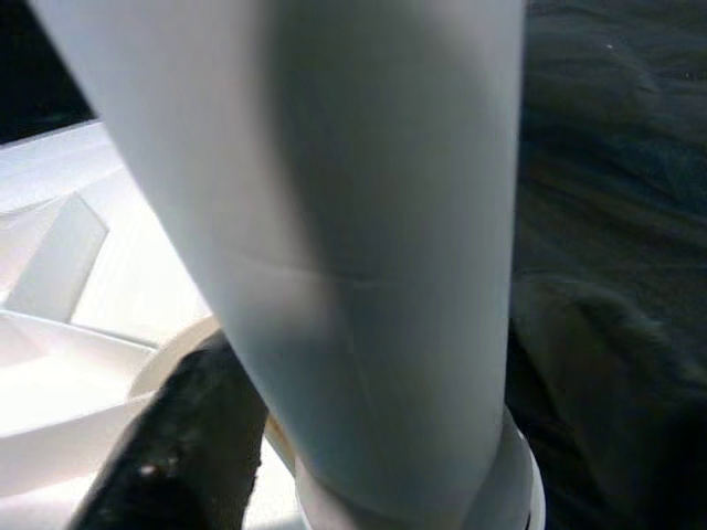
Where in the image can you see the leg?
[366, 220]

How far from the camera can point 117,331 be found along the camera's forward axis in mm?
184

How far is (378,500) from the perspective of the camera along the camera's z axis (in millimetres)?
73

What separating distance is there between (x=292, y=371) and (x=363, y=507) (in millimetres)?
33

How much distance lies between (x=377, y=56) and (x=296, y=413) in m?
0.050

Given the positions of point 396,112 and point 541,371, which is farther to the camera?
point 541,371

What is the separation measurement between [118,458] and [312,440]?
2.7 cm

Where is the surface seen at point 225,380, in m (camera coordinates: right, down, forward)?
(-0.021, 0.019, 0.072)

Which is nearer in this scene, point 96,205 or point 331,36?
point 331,36

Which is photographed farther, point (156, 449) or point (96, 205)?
point (96, 205)

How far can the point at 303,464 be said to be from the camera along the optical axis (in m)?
0.081

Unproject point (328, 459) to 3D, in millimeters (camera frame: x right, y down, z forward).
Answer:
(-4, 32, 71)

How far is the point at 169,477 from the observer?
0.193ft

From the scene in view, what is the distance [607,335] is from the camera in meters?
0.071

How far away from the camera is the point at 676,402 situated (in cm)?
5.9

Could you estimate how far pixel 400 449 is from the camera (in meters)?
0.064

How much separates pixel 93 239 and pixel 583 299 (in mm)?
250

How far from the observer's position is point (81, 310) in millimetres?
198
